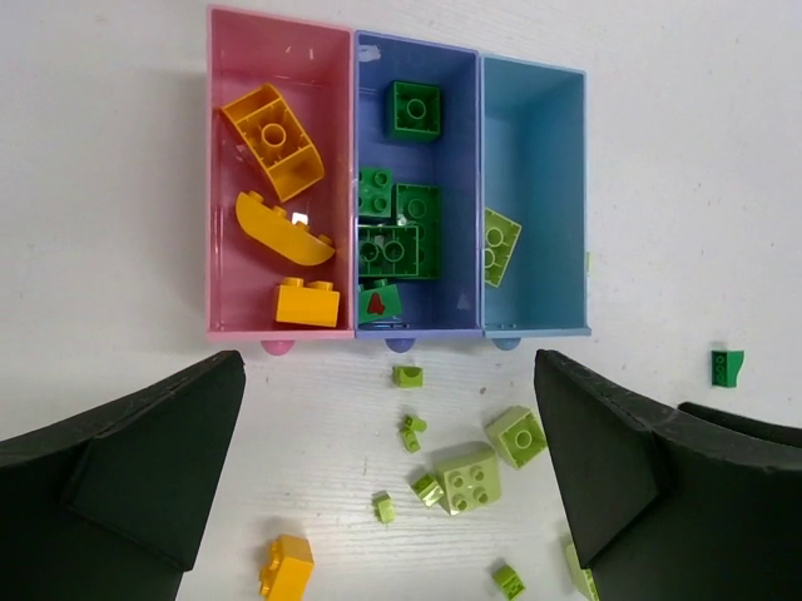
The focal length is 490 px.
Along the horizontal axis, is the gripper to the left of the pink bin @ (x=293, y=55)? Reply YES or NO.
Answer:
NO
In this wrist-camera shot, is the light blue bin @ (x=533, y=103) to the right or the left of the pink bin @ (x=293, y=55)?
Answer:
right
